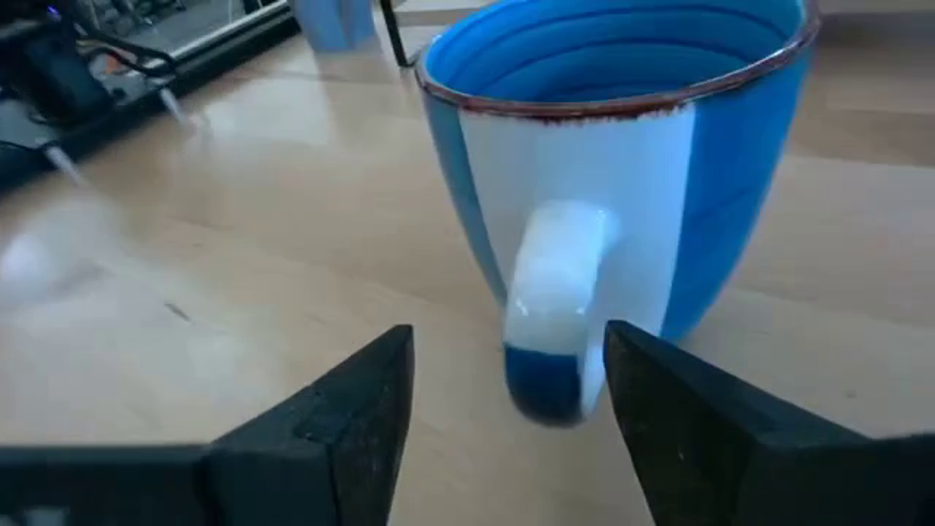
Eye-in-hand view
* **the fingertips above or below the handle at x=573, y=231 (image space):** Below
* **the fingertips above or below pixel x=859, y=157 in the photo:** Below
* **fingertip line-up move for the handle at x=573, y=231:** Right by 0.011 m, up by 0.028 m
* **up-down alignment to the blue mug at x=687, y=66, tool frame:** Up by 0.061 m
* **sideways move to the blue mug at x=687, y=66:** Right by 0.055 m
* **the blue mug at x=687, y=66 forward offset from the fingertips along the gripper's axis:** 0.058 m
